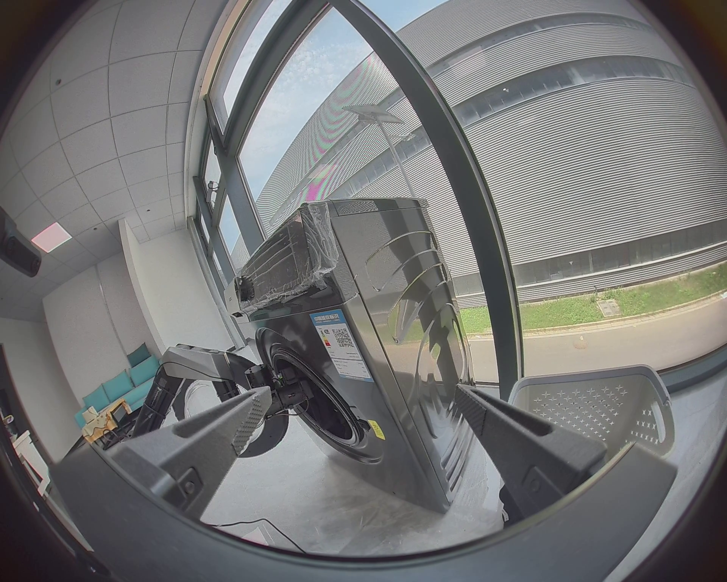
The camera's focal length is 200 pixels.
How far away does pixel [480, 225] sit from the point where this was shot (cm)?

Approximately 45.5 centimetres.

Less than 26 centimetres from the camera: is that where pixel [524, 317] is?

no

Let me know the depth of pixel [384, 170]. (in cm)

Maybe 69.9 centimetres.

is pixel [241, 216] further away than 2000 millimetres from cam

no

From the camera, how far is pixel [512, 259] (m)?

Pixel [512, 259] sits about 0.575 metres away.

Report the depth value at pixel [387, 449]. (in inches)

Depth: 13.3 inches.

